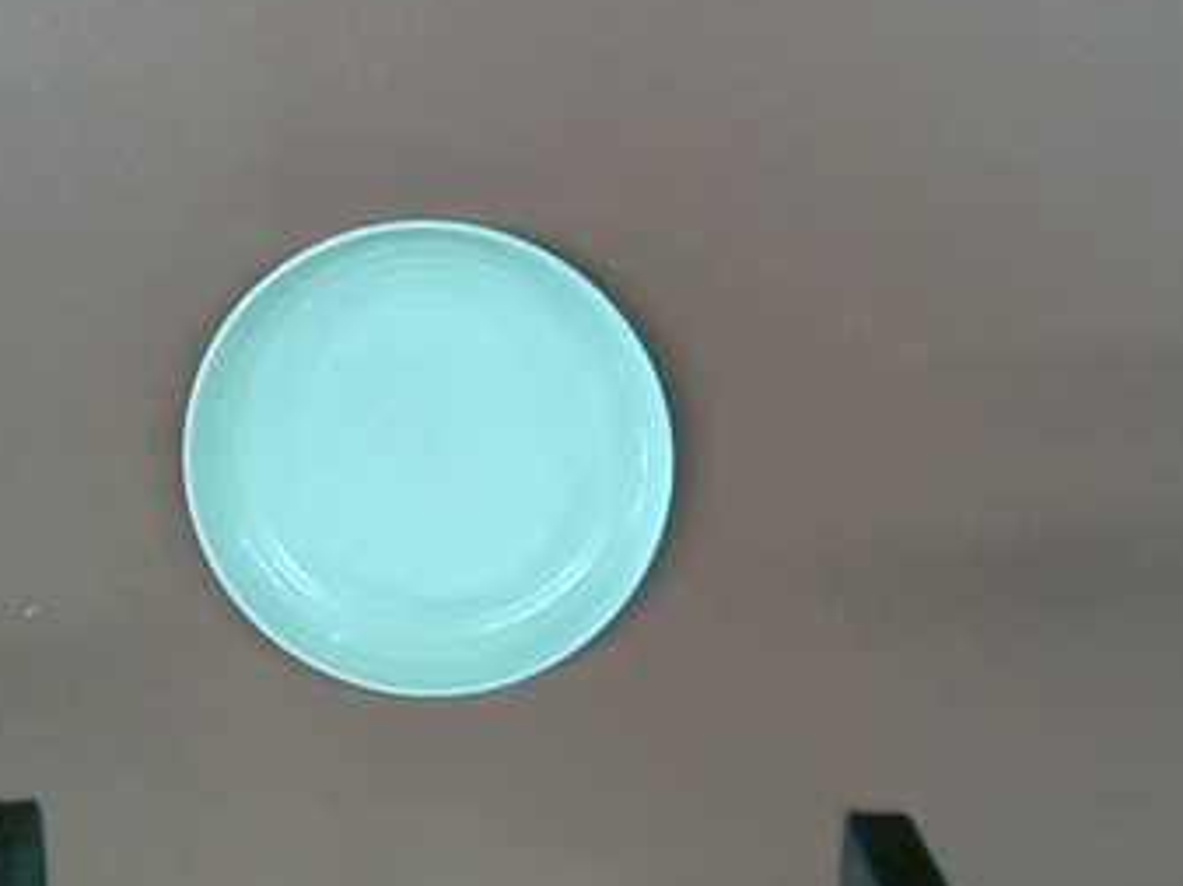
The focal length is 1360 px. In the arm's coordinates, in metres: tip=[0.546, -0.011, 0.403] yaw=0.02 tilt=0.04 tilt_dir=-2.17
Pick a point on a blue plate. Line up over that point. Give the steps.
Blue plate: at (432, 446)
Where the gripper would land: (531, 350)
Error right in the picture: about -0.042 m
Error up in the picture: about -0.040 m
Picture right, in the arm's axes = (cos(yaw), sin(yaw)) = (cos(0.02), sin(0.02)) = (1.000, 0.020)
Picture up, in the arm's axes = (-sin(yaw), cos(yaw)) = (-0.020, 1.000)
Move = error right * picture right + error up * picture up = -0.042 * (1.000, 0.020) + (-0.040) * (-0.020, 1.000) = (-0.041, -0.041) m
Goal = tip + move = (0.546, -0.011) + (-0.041, -0.041) = (0.505, -0.052) m
Distance to move = sqrt((-0.041)^2 + (-0.041)^2) = 0.058 m
Lined up before moving (within 0.02 m)? 0.058 >= 0.02, so no
